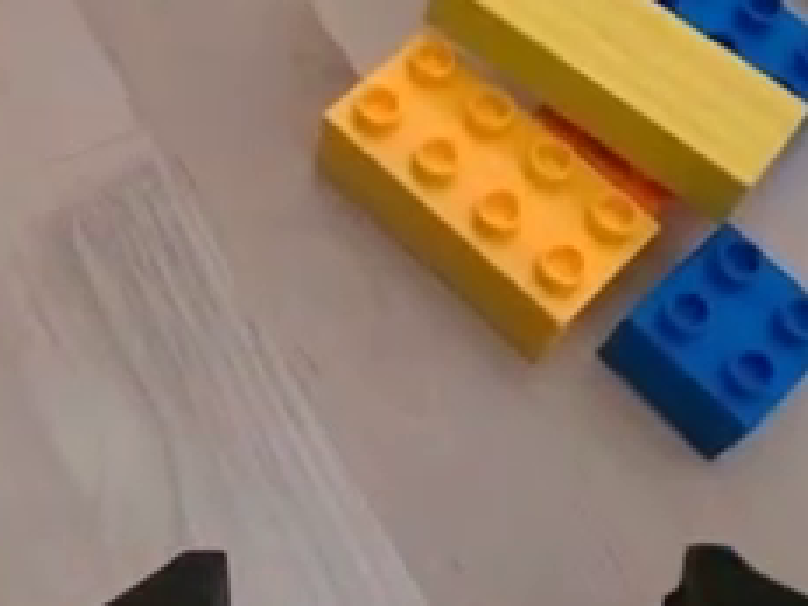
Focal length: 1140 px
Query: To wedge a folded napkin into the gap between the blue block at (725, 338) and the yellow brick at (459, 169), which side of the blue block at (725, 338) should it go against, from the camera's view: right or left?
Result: left
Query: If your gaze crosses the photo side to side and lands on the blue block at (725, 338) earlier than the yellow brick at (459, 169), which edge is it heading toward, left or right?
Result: left
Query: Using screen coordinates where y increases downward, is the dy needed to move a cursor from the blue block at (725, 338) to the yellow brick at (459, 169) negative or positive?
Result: negative
